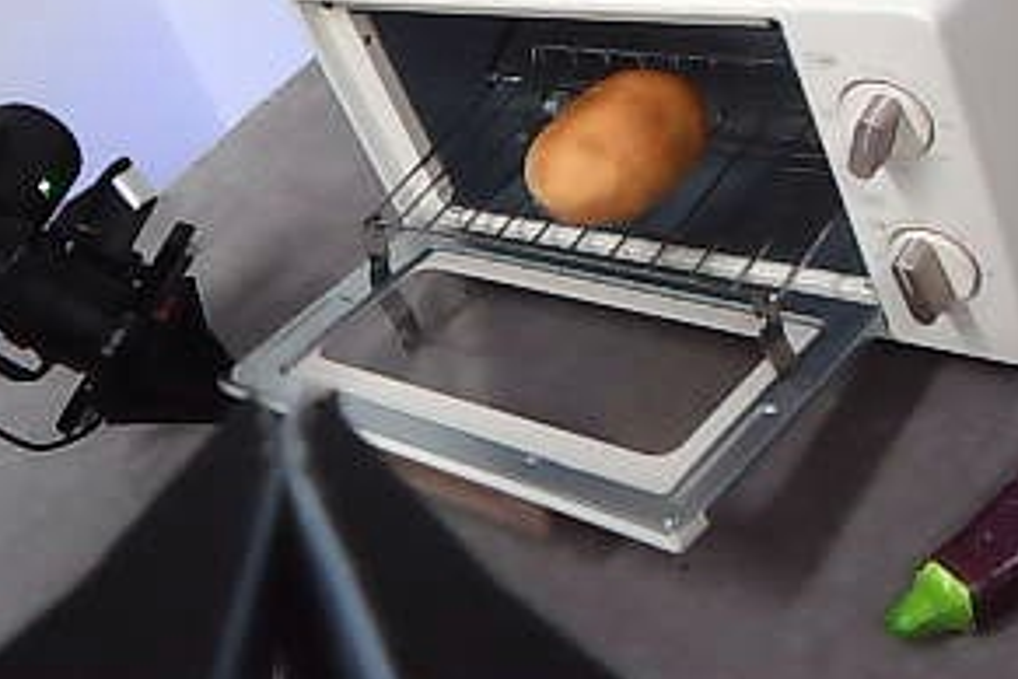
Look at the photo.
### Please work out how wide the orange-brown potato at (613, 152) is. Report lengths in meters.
0.061 m

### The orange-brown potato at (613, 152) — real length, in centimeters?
8.6 cm

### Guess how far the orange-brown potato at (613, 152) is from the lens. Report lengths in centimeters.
70.7 cm

